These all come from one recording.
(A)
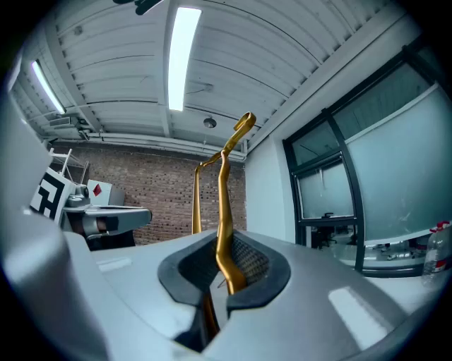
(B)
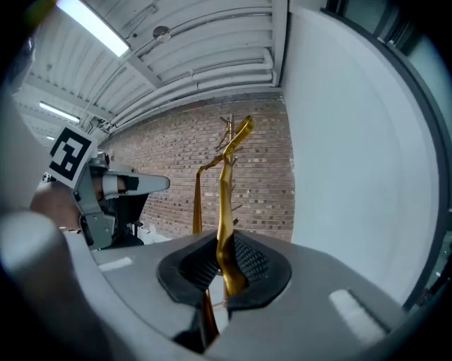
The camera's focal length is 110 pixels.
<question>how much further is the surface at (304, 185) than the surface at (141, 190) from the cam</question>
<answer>2.3 feet</answer>
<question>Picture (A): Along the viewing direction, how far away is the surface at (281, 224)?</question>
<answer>4.6 feet</answer>
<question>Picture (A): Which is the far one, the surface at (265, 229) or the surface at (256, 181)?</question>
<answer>the surface at (256, 181)</answer>
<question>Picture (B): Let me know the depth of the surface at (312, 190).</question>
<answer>2.3 feet</answer>
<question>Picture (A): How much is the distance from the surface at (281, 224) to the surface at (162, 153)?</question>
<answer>8.8 feet</answer>
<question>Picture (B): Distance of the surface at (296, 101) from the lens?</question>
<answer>2.7 feet</answer>
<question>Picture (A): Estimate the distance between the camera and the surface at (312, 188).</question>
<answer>4.4 feet</answer>
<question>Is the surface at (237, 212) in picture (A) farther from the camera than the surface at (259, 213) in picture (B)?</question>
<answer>yes</answer>
